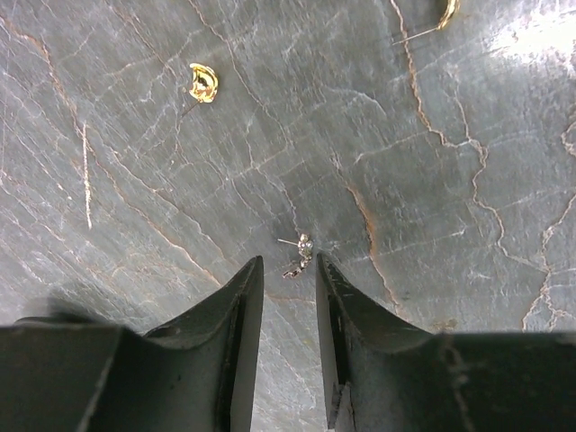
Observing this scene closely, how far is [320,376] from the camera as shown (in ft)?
0.667

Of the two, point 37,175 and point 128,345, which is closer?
point 128,345

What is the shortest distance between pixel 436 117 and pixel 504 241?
0.050 metres

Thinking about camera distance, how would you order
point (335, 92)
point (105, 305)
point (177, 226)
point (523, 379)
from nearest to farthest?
1. point (523, 379)
2. point (335, 92)
3. point (177, 226)
4. point (105, 305)

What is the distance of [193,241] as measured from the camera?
171mm

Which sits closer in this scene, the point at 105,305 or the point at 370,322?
the point at 370,322

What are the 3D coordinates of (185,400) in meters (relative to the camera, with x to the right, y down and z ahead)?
(-0.017, 0.028, 0.055)

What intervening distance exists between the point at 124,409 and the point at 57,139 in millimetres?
164

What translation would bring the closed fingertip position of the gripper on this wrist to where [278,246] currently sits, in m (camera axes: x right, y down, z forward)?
(-0.005, -0.006, 0.005)

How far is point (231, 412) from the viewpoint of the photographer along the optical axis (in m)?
0.076

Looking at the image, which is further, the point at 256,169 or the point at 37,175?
the point at 37,175

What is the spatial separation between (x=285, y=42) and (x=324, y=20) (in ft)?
0.044

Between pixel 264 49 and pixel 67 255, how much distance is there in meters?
0.186

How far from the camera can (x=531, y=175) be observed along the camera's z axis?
104mm

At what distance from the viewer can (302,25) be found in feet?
0.331

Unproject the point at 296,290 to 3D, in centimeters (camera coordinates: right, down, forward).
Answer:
(0.2, 3.4, 16.7)

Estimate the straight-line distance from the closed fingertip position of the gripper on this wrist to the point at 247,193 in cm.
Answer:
3.4

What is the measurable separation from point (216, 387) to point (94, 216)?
0.515 feet

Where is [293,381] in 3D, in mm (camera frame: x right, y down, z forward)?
(0, 101, 217)

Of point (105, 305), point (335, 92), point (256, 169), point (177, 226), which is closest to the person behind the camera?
point (335, 92)

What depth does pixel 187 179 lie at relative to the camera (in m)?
0.149

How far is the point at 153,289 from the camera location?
0.208m

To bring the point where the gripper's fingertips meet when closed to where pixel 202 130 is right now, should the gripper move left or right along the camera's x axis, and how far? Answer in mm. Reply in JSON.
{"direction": "left", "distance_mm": 32}

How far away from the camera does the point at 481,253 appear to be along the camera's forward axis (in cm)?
12.5

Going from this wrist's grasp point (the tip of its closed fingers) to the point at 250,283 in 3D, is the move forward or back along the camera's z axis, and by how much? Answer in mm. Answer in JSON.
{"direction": "back", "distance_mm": 38}

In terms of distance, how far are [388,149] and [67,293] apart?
0.244m

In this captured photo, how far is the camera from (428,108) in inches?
4.05
